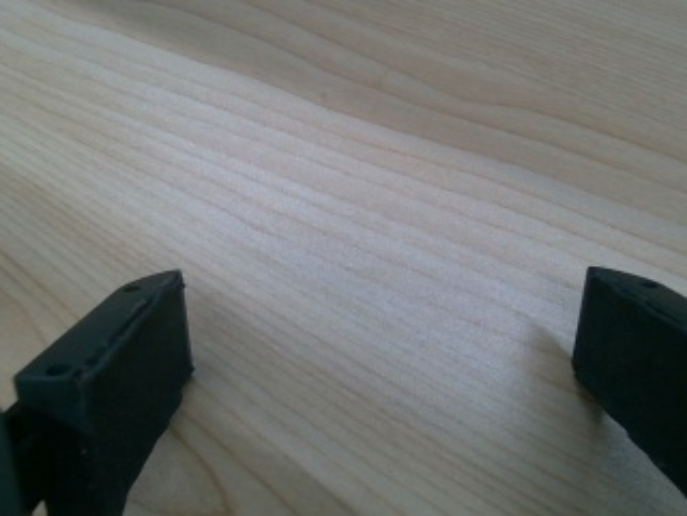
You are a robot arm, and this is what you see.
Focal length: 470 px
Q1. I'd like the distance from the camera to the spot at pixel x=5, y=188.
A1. 0.123 meters.

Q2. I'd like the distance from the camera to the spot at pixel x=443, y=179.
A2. 0.124 meters.

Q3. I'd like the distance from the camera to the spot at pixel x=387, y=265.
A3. 0.112 meters.

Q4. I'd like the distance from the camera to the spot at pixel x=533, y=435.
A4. 0.094 meters.

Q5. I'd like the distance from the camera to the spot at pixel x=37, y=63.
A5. 0.146 meters.

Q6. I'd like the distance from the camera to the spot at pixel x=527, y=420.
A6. 0.095 meters.

